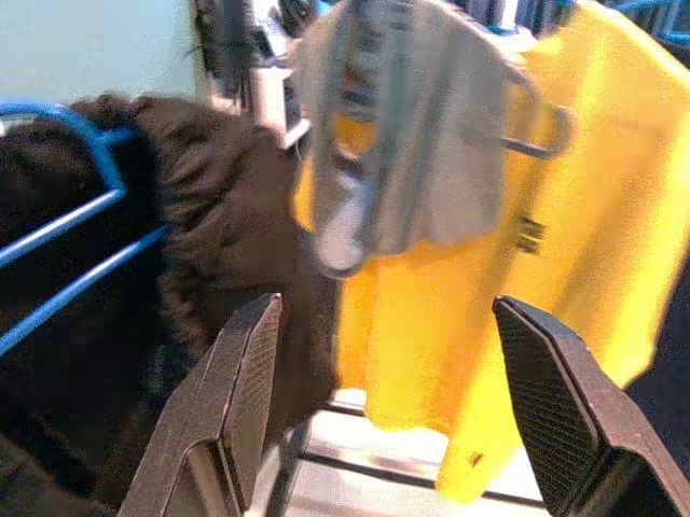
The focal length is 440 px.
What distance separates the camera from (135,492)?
6.2 centimetres

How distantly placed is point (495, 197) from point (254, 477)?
0.30 m

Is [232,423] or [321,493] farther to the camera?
[321,493]

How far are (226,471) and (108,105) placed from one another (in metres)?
0.23

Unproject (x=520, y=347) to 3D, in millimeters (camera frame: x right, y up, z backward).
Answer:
(39, -21, -96)

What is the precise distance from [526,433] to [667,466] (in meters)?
0.03

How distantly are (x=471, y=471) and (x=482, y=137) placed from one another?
401 millimetres

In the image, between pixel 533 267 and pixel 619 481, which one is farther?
pixel 533 267

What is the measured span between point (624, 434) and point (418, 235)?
1.017ft

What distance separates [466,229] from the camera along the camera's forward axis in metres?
0.36

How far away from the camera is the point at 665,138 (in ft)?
0.89

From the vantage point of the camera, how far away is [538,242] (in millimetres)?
341

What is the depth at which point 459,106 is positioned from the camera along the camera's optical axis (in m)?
0.32

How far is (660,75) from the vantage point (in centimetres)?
26.8

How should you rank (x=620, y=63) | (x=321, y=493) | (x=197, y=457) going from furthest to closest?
(x=321, y=493) → (x=620, y=63) → (x=197, y=457)

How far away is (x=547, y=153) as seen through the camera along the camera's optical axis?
299 millimetres

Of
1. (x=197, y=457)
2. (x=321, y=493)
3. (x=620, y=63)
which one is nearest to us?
(x=197, y=457)

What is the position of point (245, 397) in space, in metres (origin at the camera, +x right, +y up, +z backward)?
(-0.018, -0.026, -0.078)

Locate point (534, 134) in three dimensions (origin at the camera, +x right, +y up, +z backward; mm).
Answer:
(136, 86, -310)

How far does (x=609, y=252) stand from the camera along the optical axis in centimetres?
31.6

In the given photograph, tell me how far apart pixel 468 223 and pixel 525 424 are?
0.28m

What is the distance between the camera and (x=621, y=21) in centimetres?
27.1
